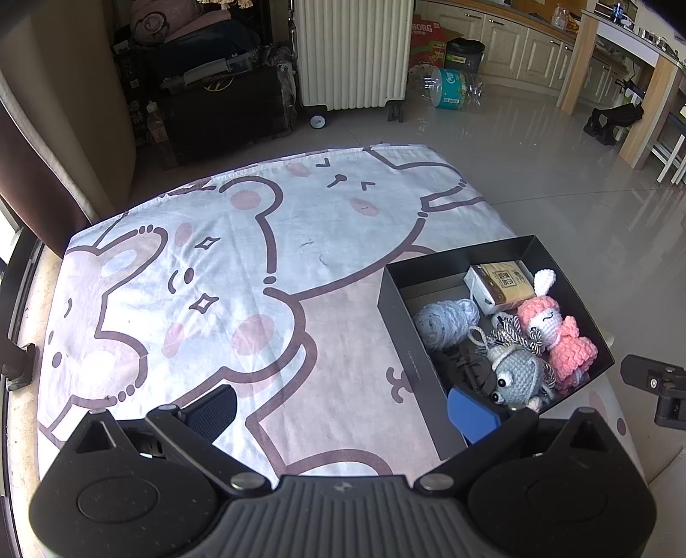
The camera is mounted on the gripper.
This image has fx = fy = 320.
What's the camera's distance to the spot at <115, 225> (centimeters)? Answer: About 42.2 cm.
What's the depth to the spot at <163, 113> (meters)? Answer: Roughly 0.648 m.
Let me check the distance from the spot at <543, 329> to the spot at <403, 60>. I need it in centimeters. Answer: That's roughly 92.6 cm.
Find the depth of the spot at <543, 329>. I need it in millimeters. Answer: Depth: 279 mm.
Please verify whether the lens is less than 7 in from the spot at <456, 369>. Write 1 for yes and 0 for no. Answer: 0
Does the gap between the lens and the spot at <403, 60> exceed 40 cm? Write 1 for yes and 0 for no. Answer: 1
